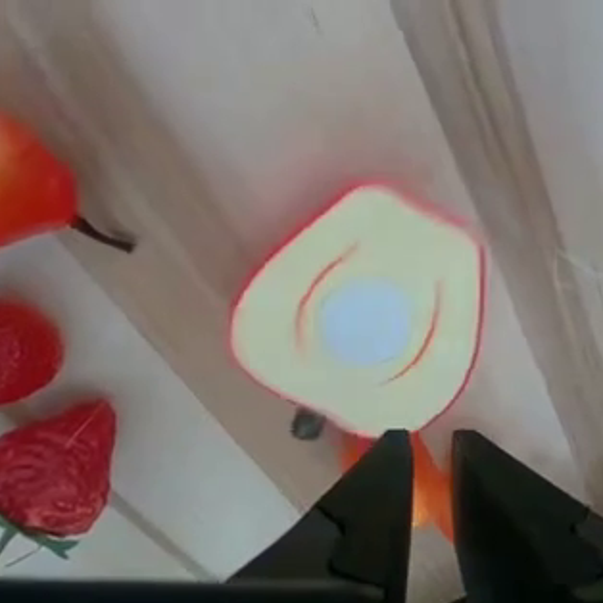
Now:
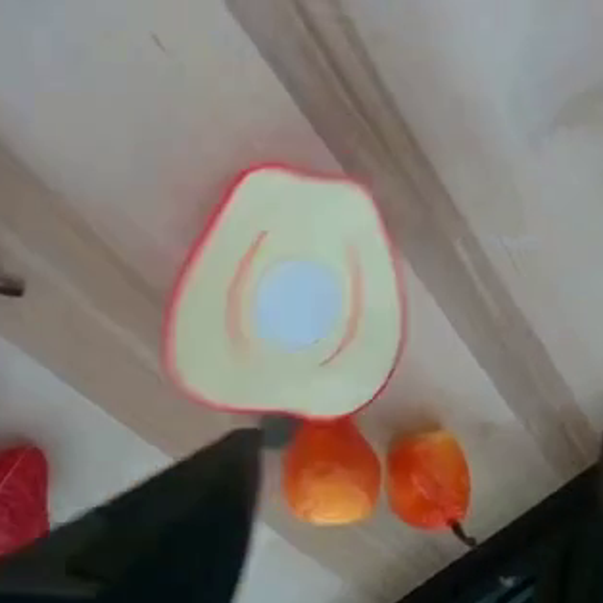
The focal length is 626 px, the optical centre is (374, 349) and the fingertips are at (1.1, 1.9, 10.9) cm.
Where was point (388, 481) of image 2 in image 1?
[440, 497]
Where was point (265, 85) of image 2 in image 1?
[405, 80]
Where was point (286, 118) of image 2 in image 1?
[416, 120]
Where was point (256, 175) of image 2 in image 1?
[362, 191]
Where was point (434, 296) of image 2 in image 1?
[519, 317]
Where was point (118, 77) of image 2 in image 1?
[271, 51]
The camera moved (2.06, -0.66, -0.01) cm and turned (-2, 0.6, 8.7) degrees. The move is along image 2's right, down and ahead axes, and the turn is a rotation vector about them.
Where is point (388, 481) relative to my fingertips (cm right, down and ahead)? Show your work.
In image 1: (440, 497)
Lens distortion: small
Without the rotation = (440, 497) rotated by (2, -0.6, -8.7) degrees = (453, 463)
Shift in x = 453 − 388 = 65 px
Pixels from centre = 453 − 374 = 79 px
Depth = (focal length × move right − pixels from centre × move ahead) ÷ shift = (626 × 2.06 − 79 × (-0.01)) ÷ 65 = (1289.56 − (-0.79)) ÷ 65 = 1290.35 ÷ 65 = 19.9 cm
Right of the camera = (x − centre x) × depth ÷ focal length = (388 − 374) × 19.9 ÷ 626 = 0.4 cm
Down from the camera = (y − centre y) × depth ÷ focal length = (481 − 349) × 19.9 ÷ 626 = 4.2 cm
From the fingertips = (right, down, depth) − fingertips = (0.4, 4.2, 19.9) − (1.1, 1.9, 10.9) = (-0.7, 2.3, 9.0) cm
Between the fingers? no
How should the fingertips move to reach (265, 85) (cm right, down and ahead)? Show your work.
In image 1: (405, 80)
Lens distortion: small
Without the rotation = (405, 80) rotated by (2, -0.6, -8.7) degrees = (356, 53)
Shift in x = 356 − 265 = 91 px
Pixels from centre = 356 − 374 = -18 px
Depth = (focal length × move right − pixels from centre × move ahead) ÷ shift = (626 × 2.06 − (-18) × (-0.01)) ÷ 91 = (1289.56 − 0.18) ÷ 91 = 1289.38 ÷ 91 = 14.2 cm
Right of the camera = (x − centre x) × depth ÷ focal length = (265 − 374) × 14.2 ÷ 626 = -2.5 cm
Down from the camera = (y − centre y) × depth ÷ focal length = (85 − 349) × 14.2 ÷ 626 = -6.0 cm
From the fingertips = (right, down, depth) − fingertips = (-2.5, -6.0, 14.2) − (1.1, 1.9, 10.9) = (-3.6, -7.9, 3.3) cm
Between the fingers? no
